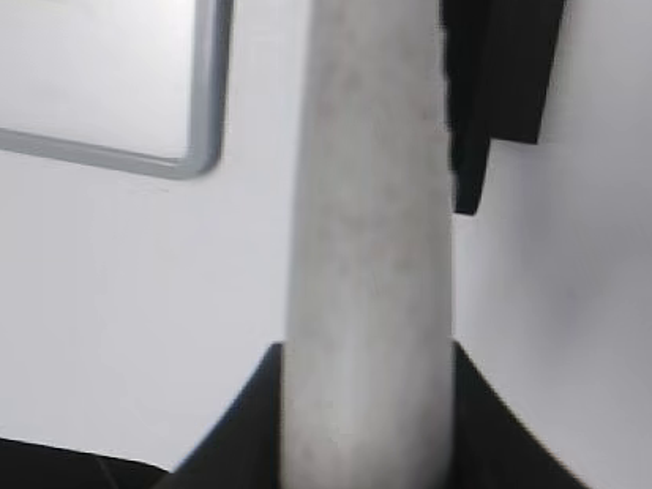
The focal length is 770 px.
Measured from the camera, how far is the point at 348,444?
0.267ft

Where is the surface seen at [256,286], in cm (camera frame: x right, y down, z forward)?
(-2.7, 1.6, 29.9)

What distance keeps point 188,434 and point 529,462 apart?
0.856 feet

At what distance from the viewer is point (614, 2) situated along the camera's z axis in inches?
9.75

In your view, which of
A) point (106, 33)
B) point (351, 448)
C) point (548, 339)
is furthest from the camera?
point (548, 339)

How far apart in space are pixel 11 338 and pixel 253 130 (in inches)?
5.22

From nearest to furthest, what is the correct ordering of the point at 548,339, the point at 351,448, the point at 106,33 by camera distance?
the point at 351,448 < the point at 106,33 < the point at 548,339

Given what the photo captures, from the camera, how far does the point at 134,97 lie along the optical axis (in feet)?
0.894

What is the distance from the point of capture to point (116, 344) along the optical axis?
1.032 ft

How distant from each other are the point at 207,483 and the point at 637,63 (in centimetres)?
22.4

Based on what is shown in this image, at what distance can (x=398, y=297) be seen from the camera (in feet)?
0.271

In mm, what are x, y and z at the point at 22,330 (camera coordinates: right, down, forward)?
(-120, 34, 317)

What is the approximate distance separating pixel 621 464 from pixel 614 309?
69 mm

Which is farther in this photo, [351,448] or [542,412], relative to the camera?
[542,412]

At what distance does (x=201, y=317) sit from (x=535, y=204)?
0.135 metres

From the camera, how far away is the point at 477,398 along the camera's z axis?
97mm

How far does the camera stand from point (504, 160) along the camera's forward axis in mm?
271

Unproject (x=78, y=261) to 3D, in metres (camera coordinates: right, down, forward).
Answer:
(-0.094, 0.006, 0.303)

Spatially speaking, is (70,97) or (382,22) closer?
(382,22)

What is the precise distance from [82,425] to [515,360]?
7.07 inches

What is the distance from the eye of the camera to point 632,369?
11.52 inches

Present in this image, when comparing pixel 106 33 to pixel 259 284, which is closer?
pixel 106 33

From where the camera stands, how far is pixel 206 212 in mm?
291
